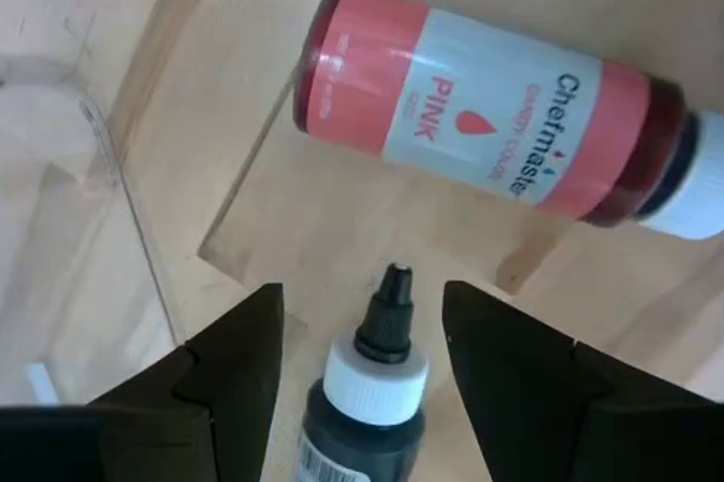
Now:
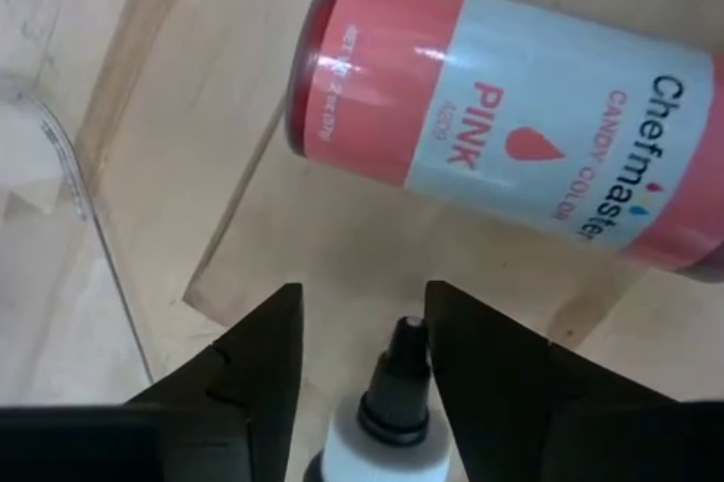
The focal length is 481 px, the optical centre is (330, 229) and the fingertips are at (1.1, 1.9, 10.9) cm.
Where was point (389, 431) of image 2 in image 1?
[380, 352]
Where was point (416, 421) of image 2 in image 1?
[401, 343]
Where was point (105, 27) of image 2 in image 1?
[135, 24]
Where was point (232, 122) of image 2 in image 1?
[243, 106]
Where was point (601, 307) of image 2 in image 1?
[535, 255]
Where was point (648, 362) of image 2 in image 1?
[570, 296]
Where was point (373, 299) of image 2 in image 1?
[359, 248]
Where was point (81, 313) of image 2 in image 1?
[110, 268]
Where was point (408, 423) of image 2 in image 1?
[396, 346]
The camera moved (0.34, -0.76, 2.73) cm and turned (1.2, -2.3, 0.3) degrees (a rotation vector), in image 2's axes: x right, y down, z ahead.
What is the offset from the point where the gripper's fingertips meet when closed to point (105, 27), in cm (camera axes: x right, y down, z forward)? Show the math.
Same point in image 1: (135, 24)
Lens distortion: small
Corrected for the turn = (135, 24) rotated by (-1.2, 2.3, -0.3) degrees = (158, 40)
Shift in x = 158 − 105 = 53 px
Pixels from centre = 158 − 330 = -172 px
Depth = (focal length × move right − pixels from centre × move ahead) ÷ shift = (481 × 0.34 − (-172) × 2.73) ÷ 53 = (163.54 − (-469.56)) ÷ 53 = 633.1 ÷ 53 = 11.9 cm
Right of the camera = (x − centre x) × depth ÷ focal length = (105 − 330) × 11.9 ÷ 481 = -5.6 cm
Down from the camera = (y − centre y) × depth ÷ focal length = (27 − 229) × 11.9 ÷ 481 = -5.0 cm
From the fingertips = (right, down, depth) − fingertips = (-5.6, -5.0, 11.9) − (1.1, 1.9, 10.9) = (-6.7, -6.9, 1.0) cm
Would closing now pinch that exact spot? no
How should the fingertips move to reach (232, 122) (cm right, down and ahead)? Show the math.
Same point in image 1: (243, 106)
Lens distortion: small
Corrected for the turn = (243, 106) rotated by (-1.2, 2.3, -0.3) degrees = (263, 118)
Shift in x = 263 − 232 = 31 px
Pixels from centre = 263 − 330 = -67 px
Depth = (focal length × move right − pixels from centre × move ahead) ÷ shift = (481 × 0.34 − (-67) × 2.73) ÷ 31 = (163.54 − (-182.91)) ÷ 31 = 346.45 ÷ 31 = 11.2 cm
Right of the camera = (x − centre x) × depth ÷ focal length = (232 − 330) × 11.2 ÷ 481 = -2.3 cm
Down from the camera = (y − centre y) × depth ÷ focal length = (122 − 229) × 11.2 ÷ 481 = -2.5 cm
From the fingertips = (right, down, depth) − fingertips = (-2.3, -2.5, 11.2) − (1.1, 1.9, 10.9) = (-3.4, -4.4, 0.3) cm
Would closing now pinch that exact spot? no
